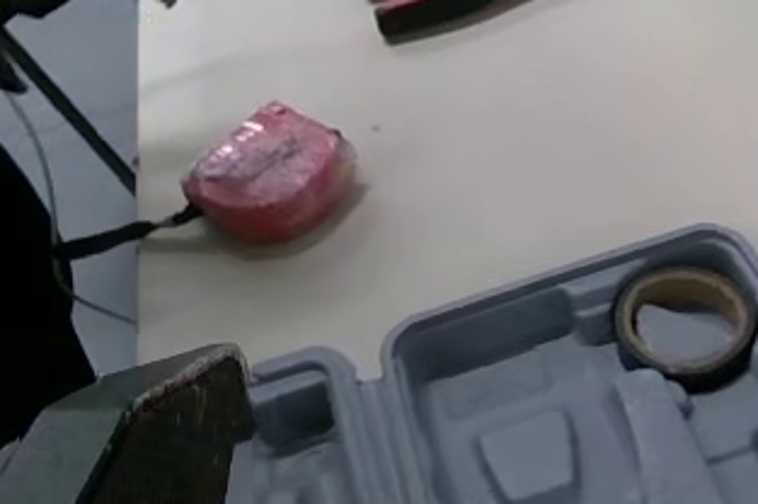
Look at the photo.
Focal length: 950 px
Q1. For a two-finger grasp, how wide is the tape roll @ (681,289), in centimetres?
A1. It's about 4.3 centimetres across.

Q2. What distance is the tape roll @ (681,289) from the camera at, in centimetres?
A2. 30.1 centimetres from the camera.

